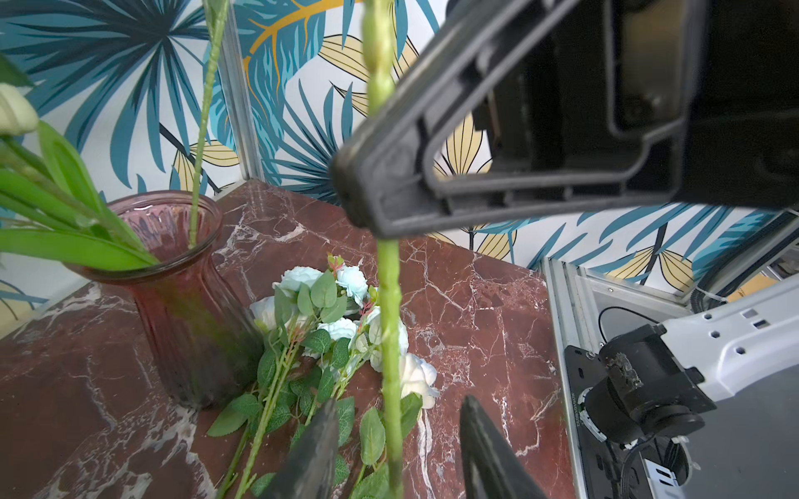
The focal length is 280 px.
Question: How far am I from the vase at pixel x=201, y=329, measured at the fingertips in centimetres? Leave out the unit.
Answer: 25.0

